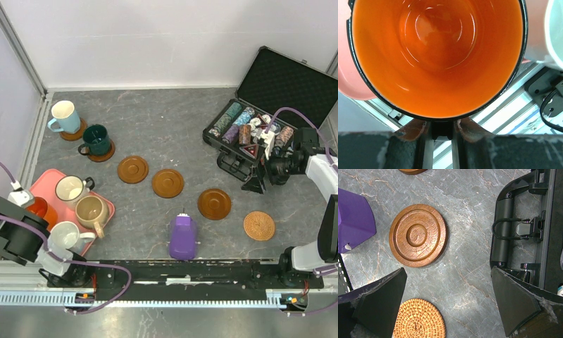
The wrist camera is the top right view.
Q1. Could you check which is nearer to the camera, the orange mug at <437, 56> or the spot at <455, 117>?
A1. spot at <455, 117>

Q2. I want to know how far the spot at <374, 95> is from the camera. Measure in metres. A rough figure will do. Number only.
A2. 0.19

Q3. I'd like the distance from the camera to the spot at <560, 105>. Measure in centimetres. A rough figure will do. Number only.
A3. 22

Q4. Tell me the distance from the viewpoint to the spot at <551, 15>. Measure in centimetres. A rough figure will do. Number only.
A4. 18

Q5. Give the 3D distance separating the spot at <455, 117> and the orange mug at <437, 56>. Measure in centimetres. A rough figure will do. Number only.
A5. 9

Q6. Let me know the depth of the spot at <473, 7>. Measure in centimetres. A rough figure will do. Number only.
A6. 13

